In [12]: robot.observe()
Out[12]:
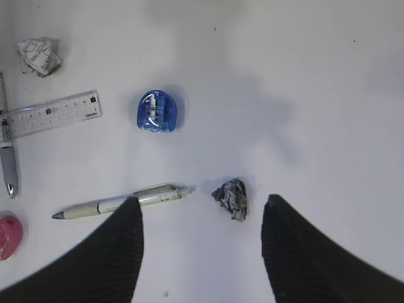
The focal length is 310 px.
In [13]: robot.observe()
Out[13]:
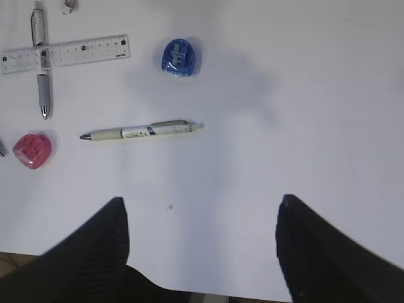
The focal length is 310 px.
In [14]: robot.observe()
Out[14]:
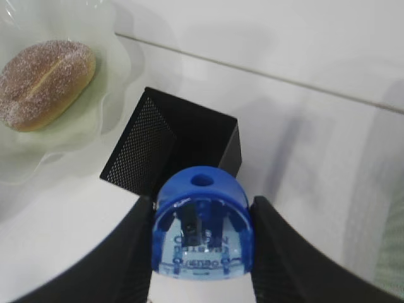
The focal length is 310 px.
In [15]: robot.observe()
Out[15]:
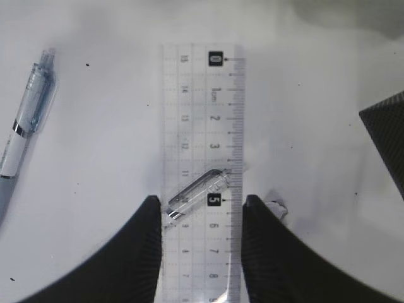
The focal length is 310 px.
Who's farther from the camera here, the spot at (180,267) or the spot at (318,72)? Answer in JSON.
{"estimate": "spot at (318,72)"}
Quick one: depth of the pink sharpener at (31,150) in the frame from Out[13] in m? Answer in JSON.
{"estimate_m": 0.378}
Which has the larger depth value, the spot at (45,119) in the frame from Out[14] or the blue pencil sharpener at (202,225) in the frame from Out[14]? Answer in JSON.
{"estimate": "spot at (45,119) in the frame from Out[14]"}
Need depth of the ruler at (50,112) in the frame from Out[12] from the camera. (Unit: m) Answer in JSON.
{"estimate_m": 0.332}
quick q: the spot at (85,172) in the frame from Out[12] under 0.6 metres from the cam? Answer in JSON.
{"estimate": true}
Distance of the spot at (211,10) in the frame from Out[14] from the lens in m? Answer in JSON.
{"estimate_m": 0.367}
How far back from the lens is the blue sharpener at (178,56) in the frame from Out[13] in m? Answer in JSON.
{"estimate_m": 0.354}
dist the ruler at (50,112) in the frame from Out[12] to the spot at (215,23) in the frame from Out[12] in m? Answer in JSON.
{"estimate_m": 0.196}
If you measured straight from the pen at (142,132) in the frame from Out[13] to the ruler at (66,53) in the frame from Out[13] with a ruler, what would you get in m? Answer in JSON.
{"estimate_m": 0.142}
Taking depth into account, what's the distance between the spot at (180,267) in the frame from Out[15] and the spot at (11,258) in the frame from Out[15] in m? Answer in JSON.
{"estimate_m": 0.180}
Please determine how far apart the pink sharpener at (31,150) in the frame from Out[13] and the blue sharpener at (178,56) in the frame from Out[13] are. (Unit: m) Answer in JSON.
{"estimate_m": 0.210}
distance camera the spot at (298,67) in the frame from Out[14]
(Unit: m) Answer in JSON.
{"estimate_m": 0.328}
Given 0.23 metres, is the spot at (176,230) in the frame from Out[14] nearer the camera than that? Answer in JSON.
{"estimate": true}
